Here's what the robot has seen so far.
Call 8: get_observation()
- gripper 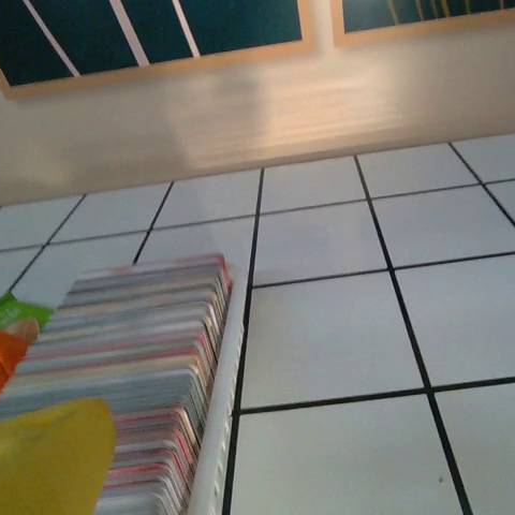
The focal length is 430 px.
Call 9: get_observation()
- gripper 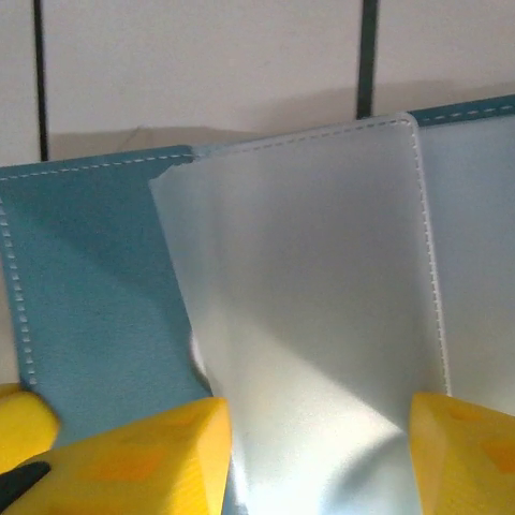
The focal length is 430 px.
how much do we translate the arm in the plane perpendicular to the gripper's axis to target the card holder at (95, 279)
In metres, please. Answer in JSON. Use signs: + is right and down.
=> {"right_m": -0.058, "down_m": -0.019}
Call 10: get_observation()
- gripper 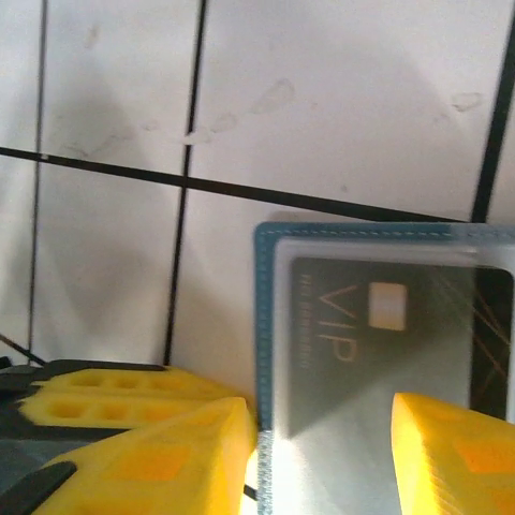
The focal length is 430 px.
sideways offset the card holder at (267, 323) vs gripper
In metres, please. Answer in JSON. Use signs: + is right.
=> {"right_m": -0.014}
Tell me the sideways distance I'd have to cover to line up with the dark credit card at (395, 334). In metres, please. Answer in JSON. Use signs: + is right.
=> {"right_m": 0.019}
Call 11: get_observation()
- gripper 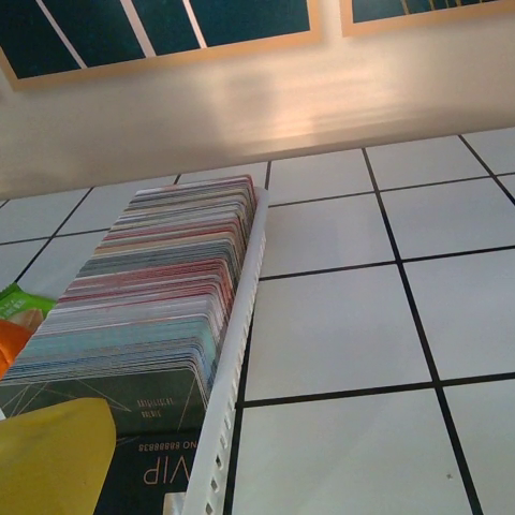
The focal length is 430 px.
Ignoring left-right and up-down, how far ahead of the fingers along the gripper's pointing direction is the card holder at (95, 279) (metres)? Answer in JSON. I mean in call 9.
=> {"estimate_m": 0.029}
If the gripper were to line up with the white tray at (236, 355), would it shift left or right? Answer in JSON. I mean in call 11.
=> {"estimate": "left"}
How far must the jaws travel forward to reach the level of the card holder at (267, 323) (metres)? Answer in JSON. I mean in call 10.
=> {"estimate_m": 0.035}
